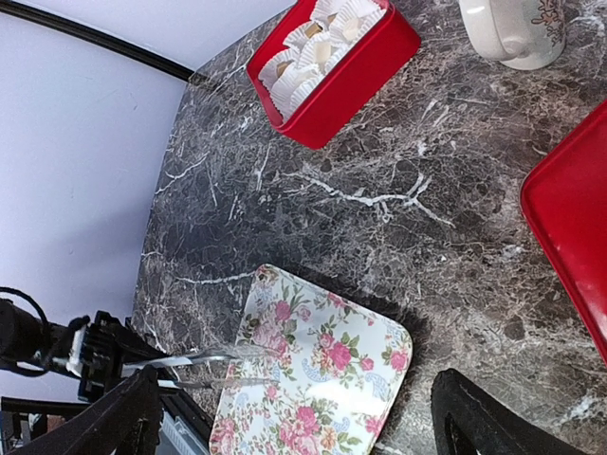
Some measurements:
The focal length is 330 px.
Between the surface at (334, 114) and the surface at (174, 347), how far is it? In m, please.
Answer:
around 0.480 m
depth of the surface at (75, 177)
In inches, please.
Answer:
around 27.1 in
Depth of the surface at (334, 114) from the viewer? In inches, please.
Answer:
around 12.9 in
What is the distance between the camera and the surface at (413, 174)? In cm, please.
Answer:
around 27.0 cm
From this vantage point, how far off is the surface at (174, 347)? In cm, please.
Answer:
around 54.2 cm
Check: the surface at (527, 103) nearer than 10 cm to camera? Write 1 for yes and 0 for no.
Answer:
0
